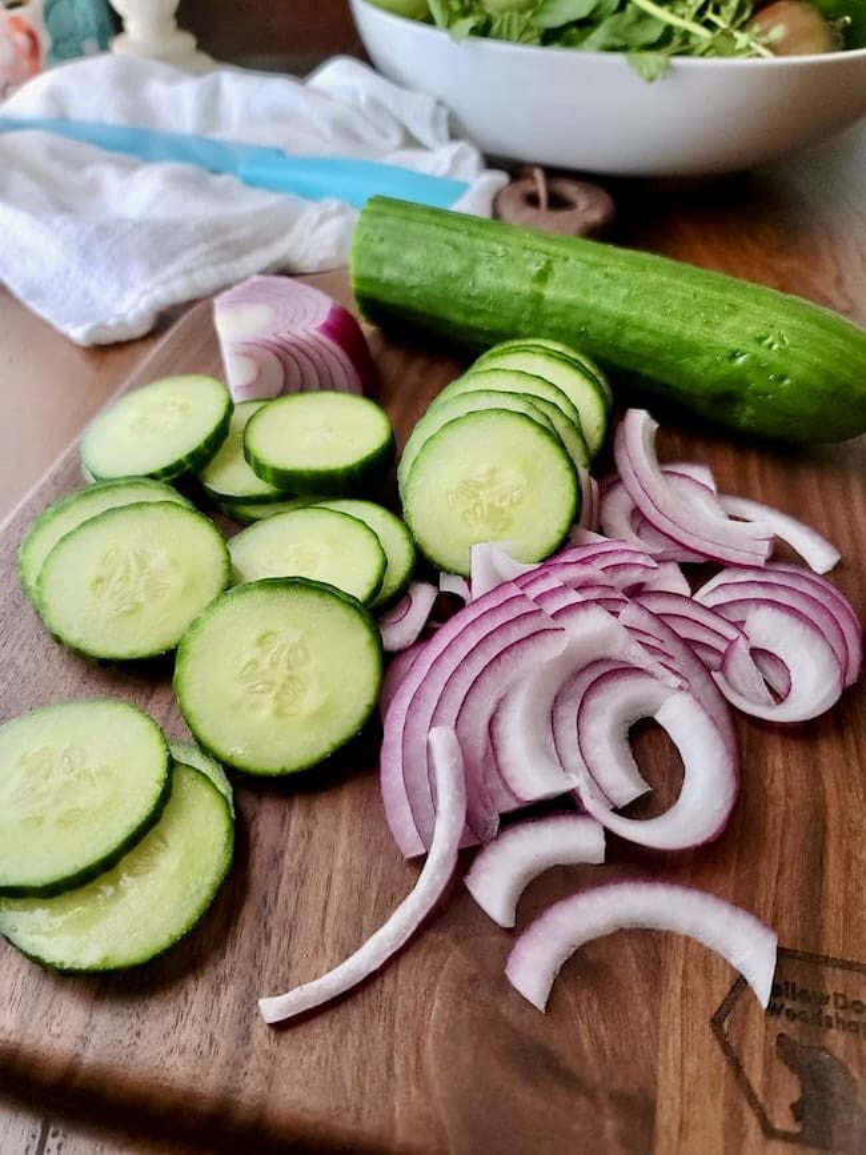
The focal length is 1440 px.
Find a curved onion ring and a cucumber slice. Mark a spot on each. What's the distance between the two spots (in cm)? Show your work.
Curved onion ring: pixel (641, 914), depth: about 33.3 cm
Cucumber slice: pixel (279, 674), depth: about 35.4 cm
Offset in the image plane: about 10.2 cm
Depth offset = 35.4 - 33.3 = 2.1 cm
Distance = sqrt(offset in the image plane^2 + depth offset^2) = sqrt(10.2^2 + 2.1^2) = 10.4 cm
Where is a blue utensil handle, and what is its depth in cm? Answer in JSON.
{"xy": [347, 180], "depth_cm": 56.5}
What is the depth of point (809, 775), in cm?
35.9
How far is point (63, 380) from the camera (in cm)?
51.5
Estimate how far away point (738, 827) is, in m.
0.350
